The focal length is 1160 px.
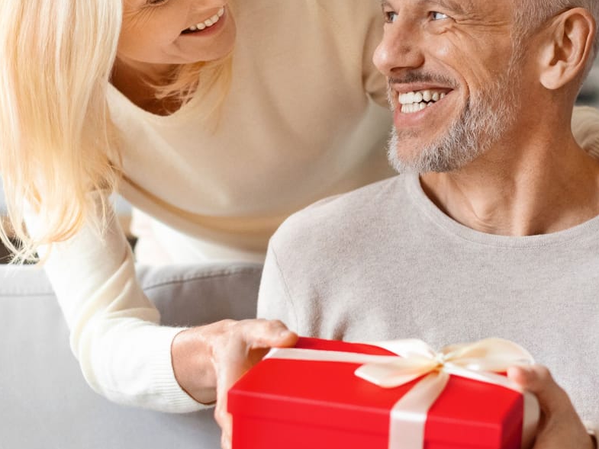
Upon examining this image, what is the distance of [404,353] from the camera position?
965 millimetres

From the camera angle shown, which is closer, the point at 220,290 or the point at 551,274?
the point at 551,274

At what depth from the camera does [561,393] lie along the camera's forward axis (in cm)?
89

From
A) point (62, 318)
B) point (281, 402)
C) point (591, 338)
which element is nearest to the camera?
point (281, 402)

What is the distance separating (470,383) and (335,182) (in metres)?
0.87

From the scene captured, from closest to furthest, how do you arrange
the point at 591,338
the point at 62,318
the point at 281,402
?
the point at 281,402, the point at 591,338, the point at 62,318

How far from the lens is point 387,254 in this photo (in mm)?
1323

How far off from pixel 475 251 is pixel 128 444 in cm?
49

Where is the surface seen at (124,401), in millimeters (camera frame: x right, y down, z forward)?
(-200, 203, 1370)

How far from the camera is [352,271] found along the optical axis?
1.32m

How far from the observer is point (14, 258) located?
5.05ft

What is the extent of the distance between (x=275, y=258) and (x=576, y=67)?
1.37 feet

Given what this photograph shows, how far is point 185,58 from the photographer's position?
1.47 m

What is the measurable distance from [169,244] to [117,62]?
43cm

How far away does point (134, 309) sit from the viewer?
1.41 meters

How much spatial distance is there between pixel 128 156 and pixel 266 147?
0.19m

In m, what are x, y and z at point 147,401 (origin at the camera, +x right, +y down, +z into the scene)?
(-0.17, 0.20, 1.34)

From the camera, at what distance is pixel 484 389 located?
35.3 inches

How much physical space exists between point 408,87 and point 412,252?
0.19 metres

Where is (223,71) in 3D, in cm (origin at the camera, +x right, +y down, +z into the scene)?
(-10, -21, 158)

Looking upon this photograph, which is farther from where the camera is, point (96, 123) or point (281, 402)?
point (96, 123)

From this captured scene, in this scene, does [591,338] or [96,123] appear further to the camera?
[96,123]

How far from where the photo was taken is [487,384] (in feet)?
2.98
